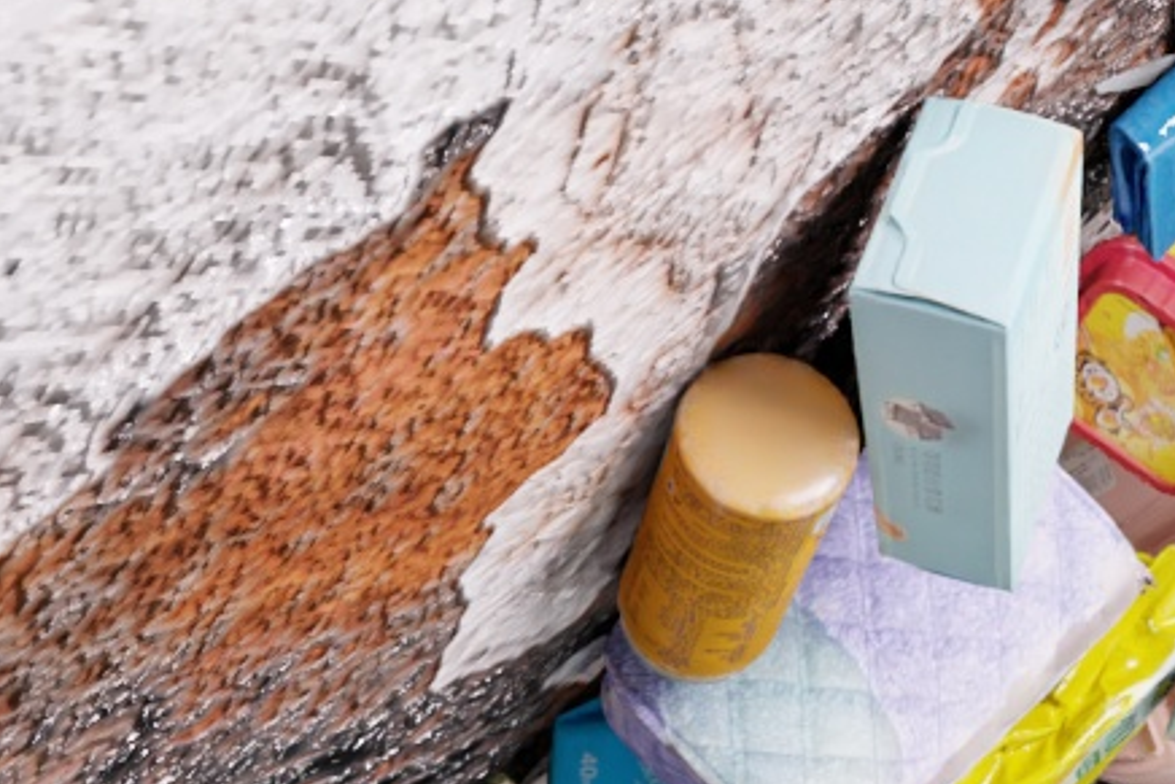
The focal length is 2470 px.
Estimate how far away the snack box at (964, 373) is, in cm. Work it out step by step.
Edges: (971, 99), (946, 577)
Actual size ~ 15.1 cm
Size in the image = sqrt((971 - 946)**2 + (577 - 99)**2) = 479 px
Distance from the camera = focal length * actual size / size in the image = 2470 * 15.1 / 479 = 77.9 cm
